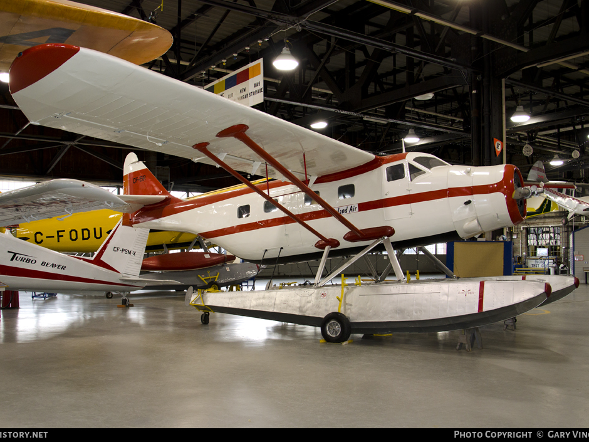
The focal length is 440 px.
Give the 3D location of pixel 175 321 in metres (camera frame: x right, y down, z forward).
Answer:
(-2.39, 2.02, 8.84)

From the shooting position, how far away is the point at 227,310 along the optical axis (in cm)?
741

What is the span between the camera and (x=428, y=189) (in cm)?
637

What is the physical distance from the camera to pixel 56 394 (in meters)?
3.93

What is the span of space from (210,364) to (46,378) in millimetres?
1683

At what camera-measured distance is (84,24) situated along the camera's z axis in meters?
3.79

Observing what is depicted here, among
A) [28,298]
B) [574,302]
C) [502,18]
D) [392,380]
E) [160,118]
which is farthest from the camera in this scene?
[28,298]

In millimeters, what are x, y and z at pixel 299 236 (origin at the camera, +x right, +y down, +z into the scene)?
(90, 256, 7469)

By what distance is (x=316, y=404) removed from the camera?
3592mm

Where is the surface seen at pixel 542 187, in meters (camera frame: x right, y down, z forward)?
(3.49, -0.48, 6.19)

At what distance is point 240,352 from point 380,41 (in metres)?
7.20

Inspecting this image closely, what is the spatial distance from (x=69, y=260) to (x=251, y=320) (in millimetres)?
3964

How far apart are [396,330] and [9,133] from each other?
18.0 meters

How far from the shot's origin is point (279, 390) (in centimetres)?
399

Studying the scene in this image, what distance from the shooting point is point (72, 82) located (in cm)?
415

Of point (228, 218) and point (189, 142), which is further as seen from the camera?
point (228, 218)

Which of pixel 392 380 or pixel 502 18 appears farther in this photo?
pixel 502 18

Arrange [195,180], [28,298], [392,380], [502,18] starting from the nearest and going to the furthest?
[392,380], [502,18], [28,298], [195,180]

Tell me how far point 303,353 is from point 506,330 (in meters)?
3.86

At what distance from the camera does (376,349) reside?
5978 millimetres

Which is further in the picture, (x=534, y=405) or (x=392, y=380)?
(x=392, y=380)

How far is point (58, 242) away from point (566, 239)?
82.6ft

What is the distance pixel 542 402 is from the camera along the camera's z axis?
360 centimetres
